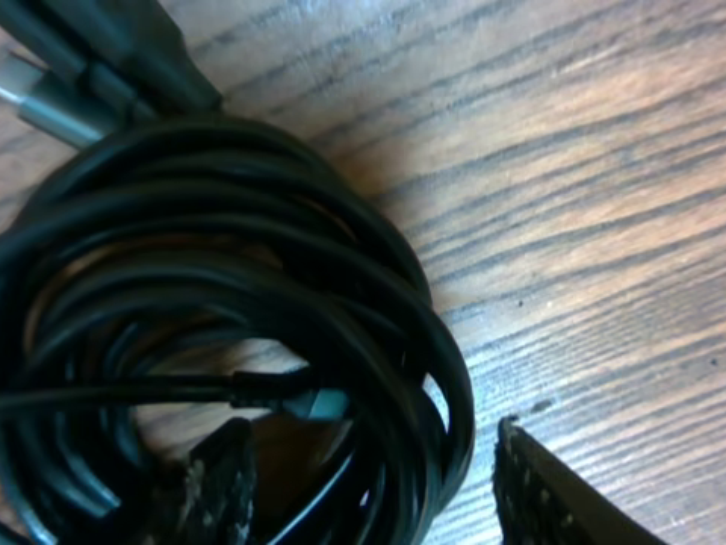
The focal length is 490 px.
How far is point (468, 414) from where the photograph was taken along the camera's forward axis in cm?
9.7

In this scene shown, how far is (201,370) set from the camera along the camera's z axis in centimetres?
10.7

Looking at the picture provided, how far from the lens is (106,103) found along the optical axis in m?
0.09

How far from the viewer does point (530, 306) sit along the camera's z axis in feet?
0.36

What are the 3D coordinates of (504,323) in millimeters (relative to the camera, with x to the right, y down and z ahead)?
(33, 12, 112)

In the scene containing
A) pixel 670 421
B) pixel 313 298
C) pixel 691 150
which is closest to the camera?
pixel 313 298

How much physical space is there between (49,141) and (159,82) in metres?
0.03

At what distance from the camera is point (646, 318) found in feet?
0.38

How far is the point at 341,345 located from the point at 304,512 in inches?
1.92

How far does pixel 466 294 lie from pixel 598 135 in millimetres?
43

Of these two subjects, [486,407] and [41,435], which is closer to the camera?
[41,435]

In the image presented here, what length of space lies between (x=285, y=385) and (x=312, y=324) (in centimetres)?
1.6

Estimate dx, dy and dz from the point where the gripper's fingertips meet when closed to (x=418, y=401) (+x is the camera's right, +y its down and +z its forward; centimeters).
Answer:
(0.8, -1.0, -0.4)

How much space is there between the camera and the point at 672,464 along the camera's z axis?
131 millimetres

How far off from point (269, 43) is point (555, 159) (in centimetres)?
6.1

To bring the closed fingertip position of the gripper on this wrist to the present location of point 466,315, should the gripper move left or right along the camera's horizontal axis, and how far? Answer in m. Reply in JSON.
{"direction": "right", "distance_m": 0.021}

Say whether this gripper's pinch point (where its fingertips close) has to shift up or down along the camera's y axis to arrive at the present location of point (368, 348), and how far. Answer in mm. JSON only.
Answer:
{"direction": "up", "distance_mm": 21}

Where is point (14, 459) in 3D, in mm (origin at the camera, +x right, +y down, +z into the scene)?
(-64, 34, 92)

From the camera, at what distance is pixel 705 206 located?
10.8 cm

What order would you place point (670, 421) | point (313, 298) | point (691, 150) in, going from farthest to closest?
point (670, 421)
point (691, 150)
point (313, 298)

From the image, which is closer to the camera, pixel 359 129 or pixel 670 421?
pixel 359 129

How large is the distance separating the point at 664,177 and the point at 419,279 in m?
0.06

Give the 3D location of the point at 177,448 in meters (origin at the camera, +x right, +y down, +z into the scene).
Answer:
(-0.042, 0.040, 0.113)

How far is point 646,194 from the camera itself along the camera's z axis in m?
0.11

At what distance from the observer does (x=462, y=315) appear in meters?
0.11

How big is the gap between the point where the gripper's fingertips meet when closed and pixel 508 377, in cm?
4.0
